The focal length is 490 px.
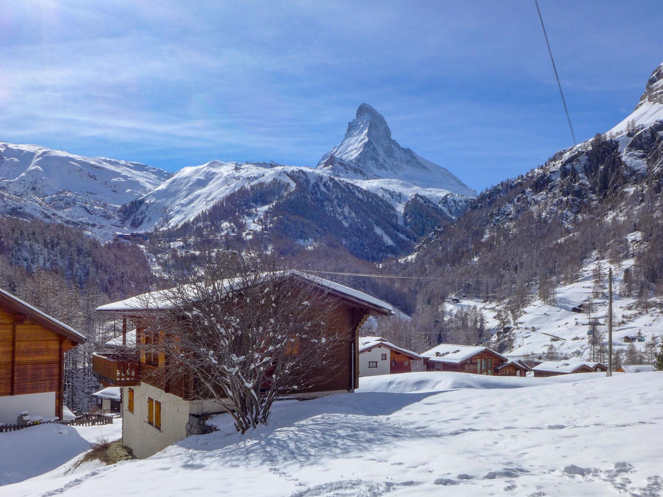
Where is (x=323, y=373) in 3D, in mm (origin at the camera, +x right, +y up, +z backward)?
(-249, -4080, -16062)

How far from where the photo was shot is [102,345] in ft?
62.2

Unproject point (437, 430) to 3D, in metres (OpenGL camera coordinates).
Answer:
(2.21, -3.79, -10.22)

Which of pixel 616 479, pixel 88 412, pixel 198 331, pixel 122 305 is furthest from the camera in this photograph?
pixel 88 412

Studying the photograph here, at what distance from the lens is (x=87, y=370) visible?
4906 cm

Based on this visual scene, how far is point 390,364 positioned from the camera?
58812mm

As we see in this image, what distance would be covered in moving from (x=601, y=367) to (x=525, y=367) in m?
9.30

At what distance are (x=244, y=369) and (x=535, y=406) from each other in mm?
7069

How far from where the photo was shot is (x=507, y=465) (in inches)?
280

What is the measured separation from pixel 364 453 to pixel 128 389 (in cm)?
1568

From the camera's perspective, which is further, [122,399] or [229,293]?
[122,399]

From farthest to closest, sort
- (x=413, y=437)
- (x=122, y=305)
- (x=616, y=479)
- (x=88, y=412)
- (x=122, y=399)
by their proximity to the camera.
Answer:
(x=88, y=412), (x=122, y=399), (x=122, y=305), (x=413, y=437), (x=616, y=479)

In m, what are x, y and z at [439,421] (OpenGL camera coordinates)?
(2.45, -3.93, -11.18)

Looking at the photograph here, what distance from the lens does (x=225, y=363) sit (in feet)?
39.0

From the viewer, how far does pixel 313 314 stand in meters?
14.1

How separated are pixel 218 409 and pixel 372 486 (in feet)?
29.3

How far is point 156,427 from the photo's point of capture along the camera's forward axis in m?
16.9

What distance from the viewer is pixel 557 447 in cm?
795

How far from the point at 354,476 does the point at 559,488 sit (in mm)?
2678

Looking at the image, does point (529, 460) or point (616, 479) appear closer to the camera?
point (616, 479)

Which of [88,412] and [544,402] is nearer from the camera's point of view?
[544,402]

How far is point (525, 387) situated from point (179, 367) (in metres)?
10.4

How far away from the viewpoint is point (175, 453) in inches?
447
